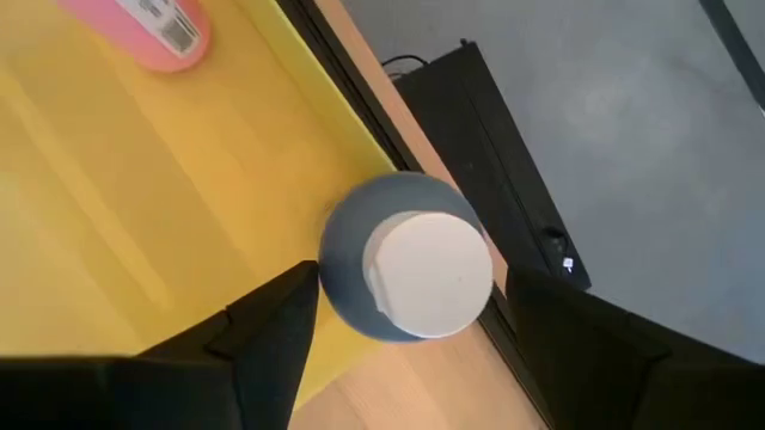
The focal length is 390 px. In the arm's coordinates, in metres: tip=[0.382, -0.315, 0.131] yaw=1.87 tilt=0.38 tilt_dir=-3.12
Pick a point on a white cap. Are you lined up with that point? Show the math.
White cap: pixel (426, 251)
Spot straight below the gripper: (418, 278)
Gap right in the picture ≈ -0.003 m
Gap up in the picture ≈ 0.010 m
Picture right, in the arm's axes = (cos(yaw), sin(yaw)) = (cos(1.87), sin(1.87)) = (-0.295, 0.956)
Picture up, in the arm's axes = (-sin(yaw), cos(yaw)) = (-0.956, -0.295)
Move = gap right × picture right + gap up × picture up = -0.003 × (-0.295, 0.956) + 0.010 × (-0.956, -0.295) = (-0.009, -0.006) m
New position = tip + move = (0.382, -0.315) + (-0.009, -0.006) = (0.373, -0.321) m
Length of the move = √((-0.009)² + (-0.006)²) = 0.011 m
Lined up (within 0.02 m)? 0.011 < 0.02, so yes
